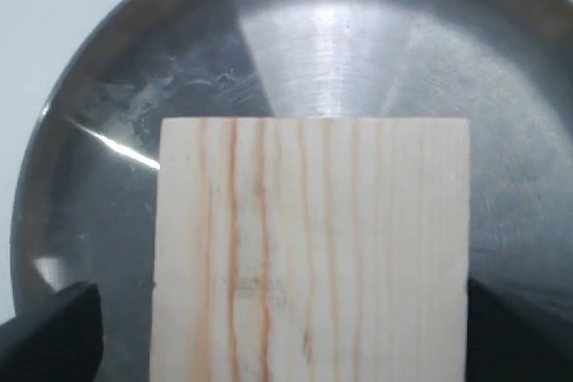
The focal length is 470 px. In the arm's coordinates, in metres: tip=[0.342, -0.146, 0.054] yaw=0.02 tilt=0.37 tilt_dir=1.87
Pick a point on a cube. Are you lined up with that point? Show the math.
Cube: at (315, 268)
Going straight down, the gripper lands at: (281, 332)
Error right in the picture ≈ 0.008 m
Error up in the picture ≈ 0.017 m
Picture right, in the arm's axes = (cos(yaw), sin(yaw)) = (cos(0.02), sin(0.02)) = (1.000, 0.020)
Picture up, in the arm's axes = (-sin(yaw), cos(yaw)) = (-0.020, 1.000)
Move = error right × picture right + error up × picture up = 0.008 × (1.000, 0.020) + 0.017 × (-0.020, 1.000) = (0.008, 0.017) m
Goal = tip + move = (0.342, -0.146) + (0.008, 0.017) = (0.350, -0.129) m
Length of the move = √(0.008² + 0.017²) = 0.019 m
Lined up (within 0.02 m)? 0.019 < 0.02, so yes
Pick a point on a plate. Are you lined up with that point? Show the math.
Plate: at (353, 57)
Going straight down, the gripper lands at: (281, 332)
Error right in the picture ≈ 0.022 m
Error up in the picture ≈ 0.093 m
Picture right, in the arm's axes = (cos(yaw), sin(yaw)) = (cos(0.02), sin(0.02)) = (1.000, 0.020)
Picture up, in the arm's axes = (-sin(yaw), cos(yaw)) = (-0.020, 1.000)
Move = error right × picture right + error up × picture up = 0.022 × (1.000, 0.020) + 0.093 × (-0.020, 1.000) = (0.020, 0.093) m
Goal = tip + move = (0.342, -0.146) + (0.020, 0.093) = (0.362, -0.053) m
Length of the move = √(0.020² + 0.093²) = 0.095 m
Lined up (within 0.02 m)? 0.095 ≥ 0.02, so no
